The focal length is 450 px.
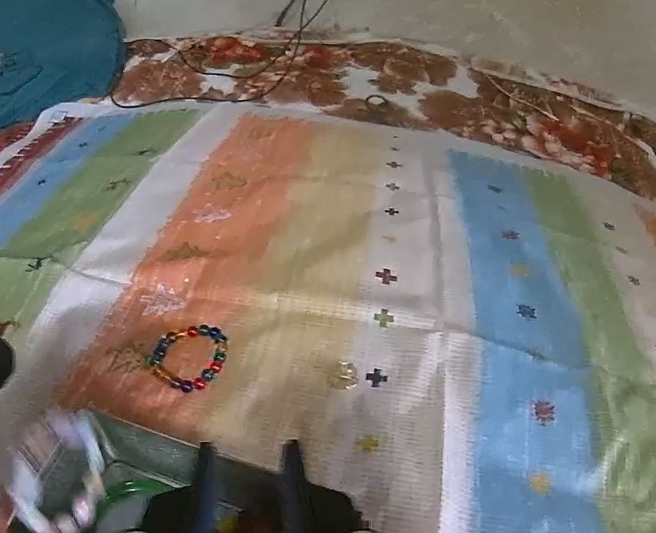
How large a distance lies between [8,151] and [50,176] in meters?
0.19

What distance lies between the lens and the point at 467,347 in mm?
349

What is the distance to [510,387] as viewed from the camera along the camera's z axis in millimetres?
326

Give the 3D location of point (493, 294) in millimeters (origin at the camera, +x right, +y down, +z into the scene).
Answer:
(158, 21, 410)

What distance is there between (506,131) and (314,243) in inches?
19.41

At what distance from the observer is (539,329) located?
383 mm

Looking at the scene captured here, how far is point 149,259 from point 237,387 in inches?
6.71

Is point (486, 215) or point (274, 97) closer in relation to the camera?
point (486, 215)

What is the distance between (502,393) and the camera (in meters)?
0.32

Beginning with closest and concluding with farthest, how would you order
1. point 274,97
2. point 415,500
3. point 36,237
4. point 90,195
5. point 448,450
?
point 415,500, point 448,450, point 36,237, point 90,195, point 274,97

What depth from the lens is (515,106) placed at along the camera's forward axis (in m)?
0.77

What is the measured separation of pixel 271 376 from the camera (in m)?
0.32

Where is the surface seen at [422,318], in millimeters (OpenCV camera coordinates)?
(79, 41, 370)

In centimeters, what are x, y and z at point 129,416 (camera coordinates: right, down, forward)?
(-13.8, 10.2, 28.0)

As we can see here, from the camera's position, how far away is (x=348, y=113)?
2.370 feet

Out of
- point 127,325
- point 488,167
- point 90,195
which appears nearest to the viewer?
point 127,325

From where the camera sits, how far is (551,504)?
0.26 m

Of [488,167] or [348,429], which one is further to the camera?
[488,167]

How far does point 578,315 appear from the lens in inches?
15.99

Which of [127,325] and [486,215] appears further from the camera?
[486,215]

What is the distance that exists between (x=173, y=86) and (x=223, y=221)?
47.0 centimetres

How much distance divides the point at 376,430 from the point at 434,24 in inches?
33.95

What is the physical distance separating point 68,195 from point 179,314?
27.0 cm
